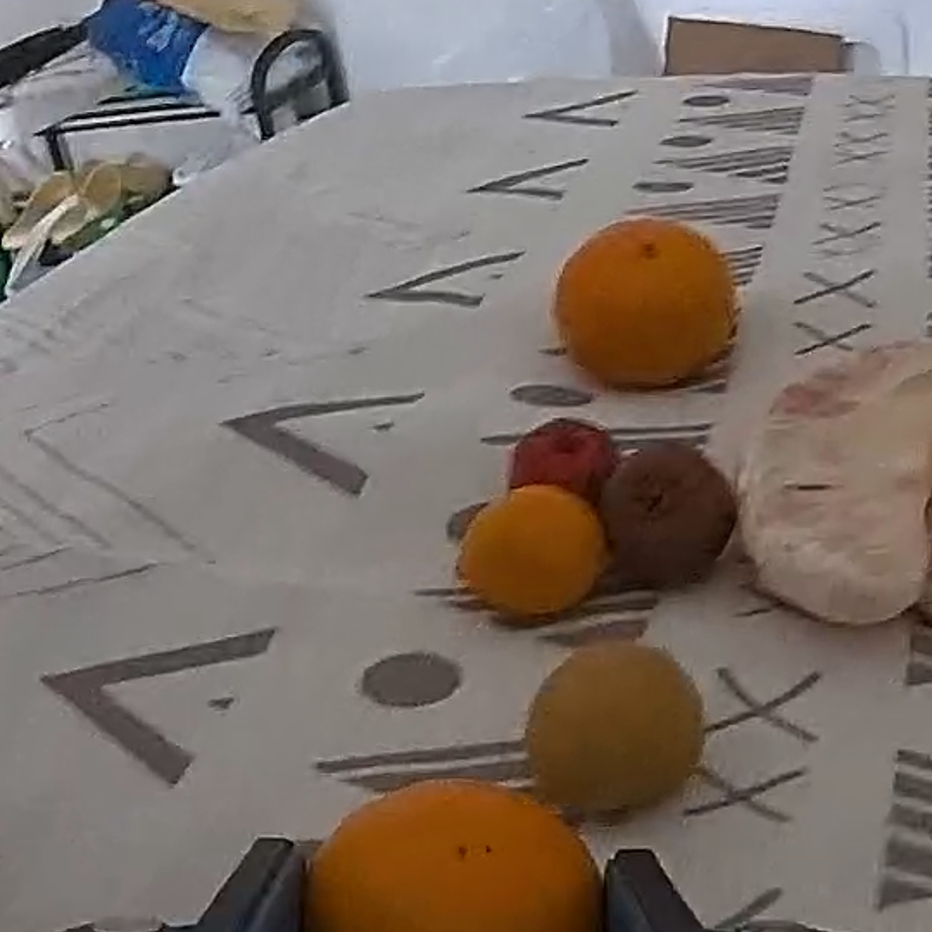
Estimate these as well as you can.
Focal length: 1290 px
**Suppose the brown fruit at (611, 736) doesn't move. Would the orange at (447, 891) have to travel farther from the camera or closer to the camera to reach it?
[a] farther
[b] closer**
a

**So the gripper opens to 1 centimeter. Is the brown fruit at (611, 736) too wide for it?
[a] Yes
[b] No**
a

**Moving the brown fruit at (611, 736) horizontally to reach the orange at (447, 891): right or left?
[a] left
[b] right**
a

